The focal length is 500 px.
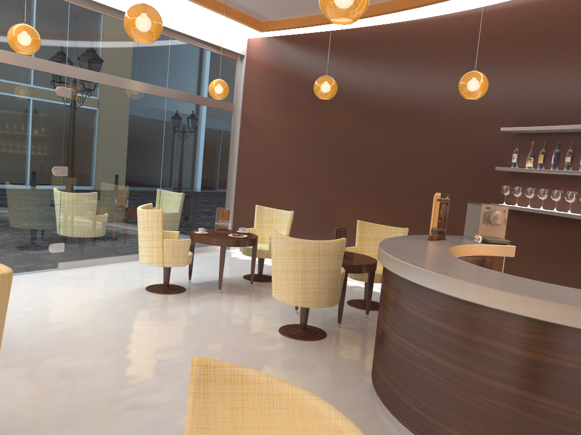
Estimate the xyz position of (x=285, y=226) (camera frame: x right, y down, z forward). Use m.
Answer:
(-0.08, 0.13, 7.24)

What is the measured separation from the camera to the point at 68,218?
663 centimetres

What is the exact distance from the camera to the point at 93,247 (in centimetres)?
699

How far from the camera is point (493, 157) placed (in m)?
6.07

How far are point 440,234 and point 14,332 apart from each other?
149 inches

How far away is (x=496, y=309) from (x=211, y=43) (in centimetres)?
694

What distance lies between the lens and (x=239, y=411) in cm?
152

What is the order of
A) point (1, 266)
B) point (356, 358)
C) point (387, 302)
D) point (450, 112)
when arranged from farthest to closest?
1. point (450, 112)
2. point (356, 358)
3. point (387, 302)
4. point (1, 266)

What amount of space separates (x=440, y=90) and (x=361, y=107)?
1285mm

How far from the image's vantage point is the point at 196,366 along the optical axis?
5.00 feet

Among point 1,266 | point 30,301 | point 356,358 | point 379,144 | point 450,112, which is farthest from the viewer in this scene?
point 379,144

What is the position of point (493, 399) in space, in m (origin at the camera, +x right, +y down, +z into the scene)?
(1.05, 0.94, 2.61)

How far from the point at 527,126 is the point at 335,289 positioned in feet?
9.85

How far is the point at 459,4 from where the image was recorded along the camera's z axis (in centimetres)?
643

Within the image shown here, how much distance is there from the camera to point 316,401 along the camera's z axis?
1401 millimetres

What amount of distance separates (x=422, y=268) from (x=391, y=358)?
74 centimetres

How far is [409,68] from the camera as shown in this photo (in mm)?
7031

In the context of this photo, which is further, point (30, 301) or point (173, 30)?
point (173, 30)

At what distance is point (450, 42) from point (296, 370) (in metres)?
4.80

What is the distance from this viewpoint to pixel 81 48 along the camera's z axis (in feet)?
21.2

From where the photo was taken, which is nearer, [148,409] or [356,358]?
[148,409]

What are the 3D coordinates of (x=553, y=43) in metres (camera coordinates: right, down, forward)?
(2.85, -1.88, 5.45)
